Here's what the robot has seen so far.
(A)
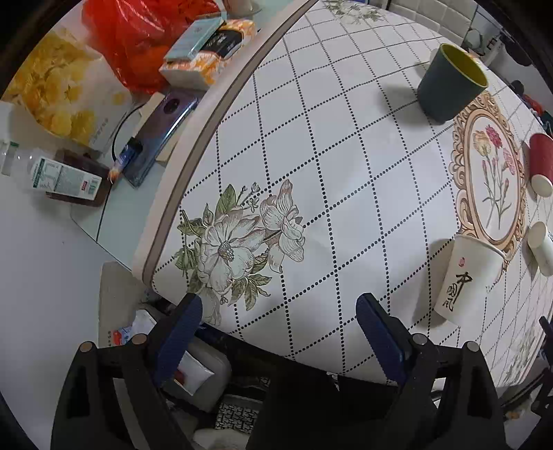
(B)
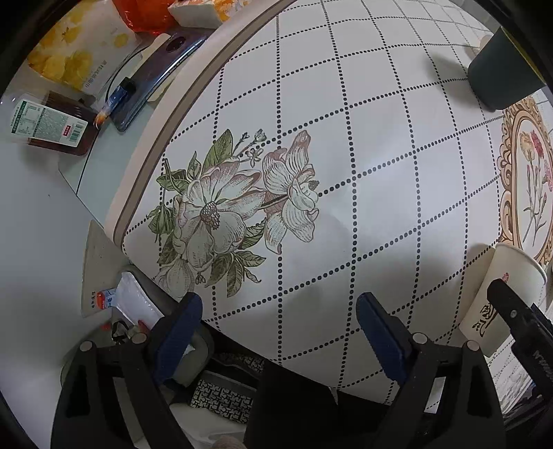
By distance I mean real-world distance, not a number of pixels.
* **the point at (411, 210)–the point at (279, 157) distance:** 12 centimetres
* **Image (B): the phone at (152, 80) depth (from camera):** 17 centimetres
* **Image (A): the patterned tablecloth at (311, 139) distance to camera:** 23 centimetres
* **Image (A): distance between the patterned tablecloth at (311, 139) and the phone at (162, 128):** 21 centimetres
